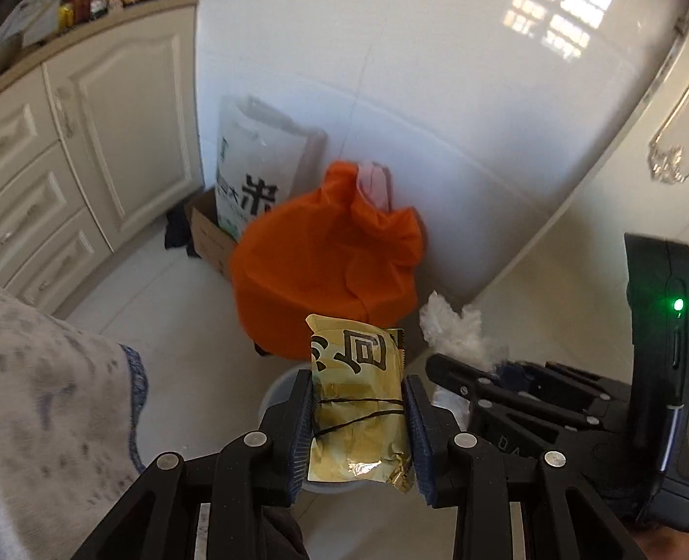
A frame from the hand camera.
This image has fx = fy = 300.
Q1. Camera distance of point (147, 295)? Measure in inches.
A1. The depth is 32 inches.

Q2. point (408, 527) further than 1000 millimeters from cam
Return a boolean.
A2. False

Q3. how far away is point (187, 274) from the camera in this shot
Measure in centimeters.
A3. The camera is 89 centimeters from point (187, 274).

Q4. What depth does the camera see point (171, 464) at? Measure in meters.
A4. It's 0.06 meters away.

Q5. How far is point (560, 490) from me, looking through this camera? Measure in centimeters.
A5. Maybe 5 centimeters.

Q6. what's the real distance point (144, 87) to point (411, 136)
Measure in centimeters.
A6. That's roughly 68 centimeters.

